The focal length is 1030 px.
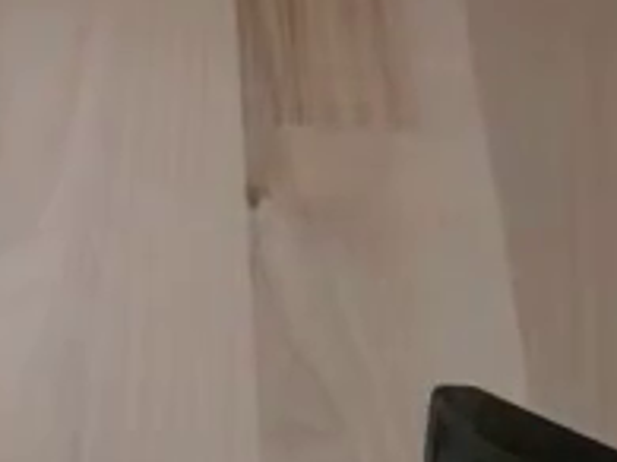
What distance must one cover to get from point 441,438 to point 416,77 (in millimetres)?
125

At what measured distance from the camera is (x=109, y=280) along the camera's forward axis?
0.612 feet

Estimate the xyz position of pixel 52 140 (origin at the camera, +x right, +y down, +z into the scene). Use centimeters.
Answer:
(-5.0, -1.8, 19.5)

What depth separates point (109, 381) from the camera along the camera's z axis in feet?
0.58

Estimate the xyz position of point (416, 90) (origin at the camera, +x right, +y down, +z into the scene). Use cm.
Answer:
(2.0, -2.8, 21.9)

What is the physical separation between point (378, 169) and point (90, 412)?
0.08 meters

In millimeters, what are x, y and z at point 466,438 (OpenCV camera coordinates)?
(14, 19, 100)

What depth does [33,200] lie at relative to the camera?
0.619 ft

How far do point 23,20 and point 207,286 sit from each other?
6.8 centimetres

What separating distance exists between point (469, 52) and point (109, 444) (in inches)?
4.41

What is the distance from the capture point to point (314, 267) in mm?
198

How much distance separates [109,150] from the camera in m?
0.20

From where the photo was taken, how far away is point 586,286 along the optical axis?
0.21 metres

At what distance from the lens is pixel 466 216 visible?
21.0cm

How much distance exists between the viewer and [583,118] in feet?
0.74

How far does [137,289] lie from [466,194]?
0.224ft

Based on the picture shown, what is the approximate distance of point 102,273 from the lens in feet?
0.61

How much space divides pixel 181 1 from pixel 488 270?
0.08 m
